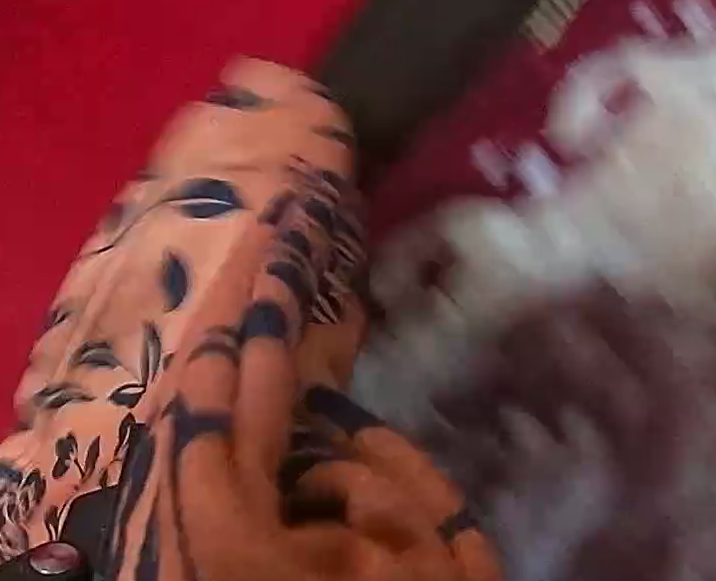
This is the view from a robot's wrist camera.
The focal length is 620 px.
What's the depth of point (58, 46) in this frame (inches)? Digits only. 13.2
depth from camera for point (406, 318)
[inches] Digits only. 10.0
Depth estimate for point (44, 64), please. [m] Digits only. 0.342
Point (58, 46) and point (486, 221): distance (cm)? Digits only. 28.6
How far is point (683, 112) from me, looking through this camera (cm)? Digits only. 21.0
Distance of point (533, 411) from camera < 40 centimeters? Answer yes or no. yes
